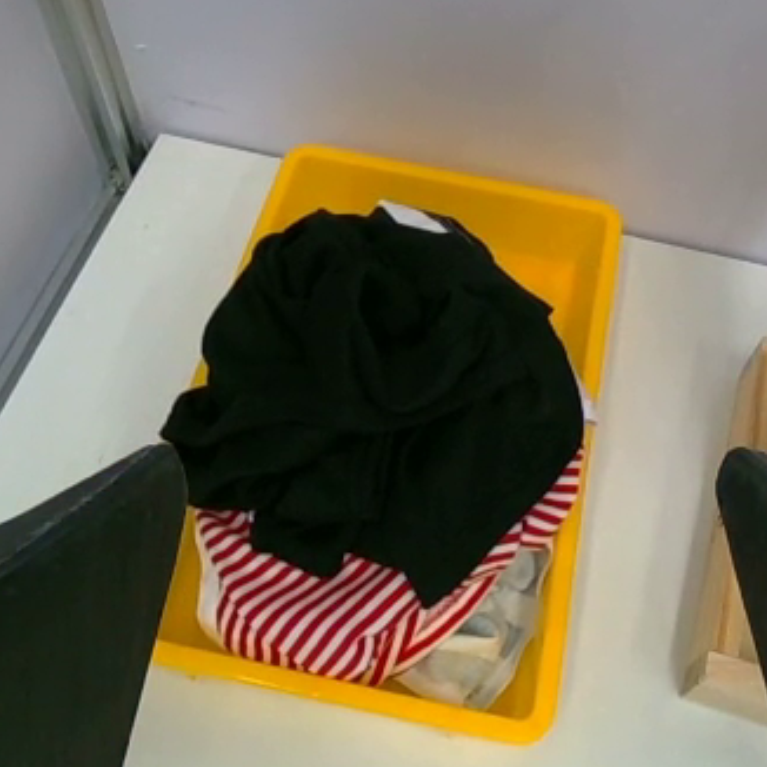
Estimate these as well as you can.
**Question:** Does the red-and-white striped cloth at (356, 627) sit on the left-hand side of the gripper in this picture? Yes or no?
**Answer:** Yes

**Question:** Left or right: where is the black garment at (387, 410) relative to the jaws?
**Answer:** left

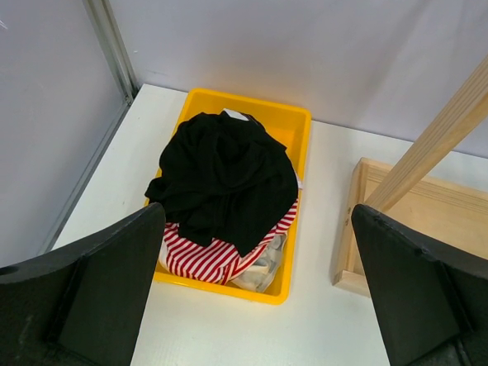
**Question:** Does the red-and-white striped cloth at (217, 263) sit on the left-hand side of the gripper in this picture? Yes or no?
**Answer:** Yes

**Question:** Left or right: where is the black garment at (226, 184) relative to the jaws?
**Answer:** left

